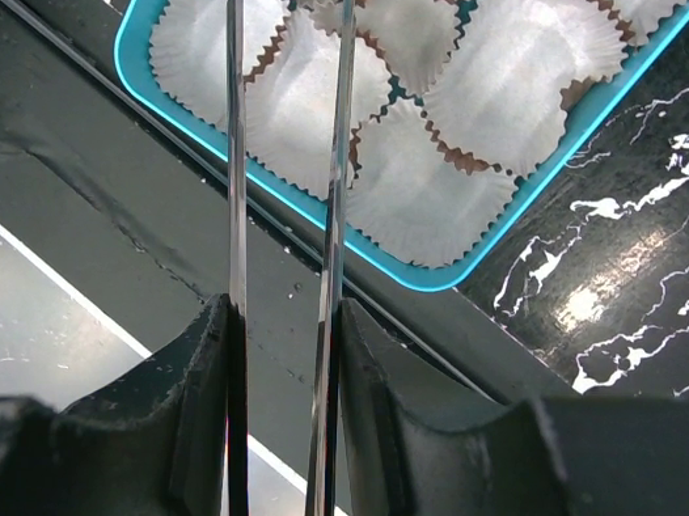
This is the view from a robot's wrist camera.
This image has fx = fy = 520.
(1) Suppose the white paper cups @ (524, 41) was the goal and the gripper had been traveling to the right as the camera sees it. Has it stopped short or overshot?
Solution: Stopped short.
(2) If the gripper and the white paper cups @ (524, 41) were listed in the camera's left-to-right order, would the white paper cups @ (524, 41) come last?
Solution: Yes.
